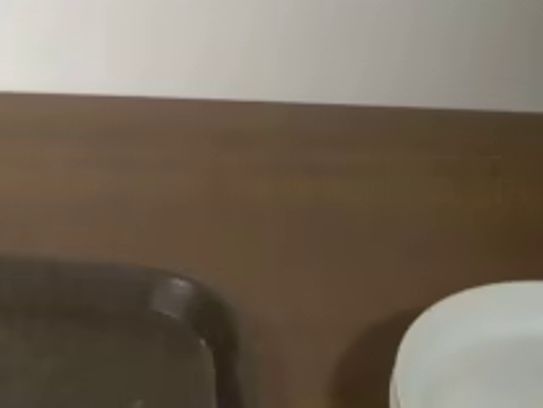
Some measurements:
**Do you think the point at (518, 128) or the point at (196, 276) is closer to the camera? Answer in a sentence.**
It's the point at (196, 276).

**Am I right that the point at (6, 313) is closer to the camera than the point at (474, 253), or not? Answer yes or no.**
yes

**Would the point at (115, 79) be farther from the viewpoint than the point at (151, 219)? Answer yes or no.**
yes

**Give me the range from the camera to the point at (27, 380). Answer in a sentence.**
It's roughly 34.2 centimetres from the lens.

**How far apart, point to point, are the point at (151, 219) and the point at (518, 128)? Tell me briefly.**
Close to 31.1 centimetres.

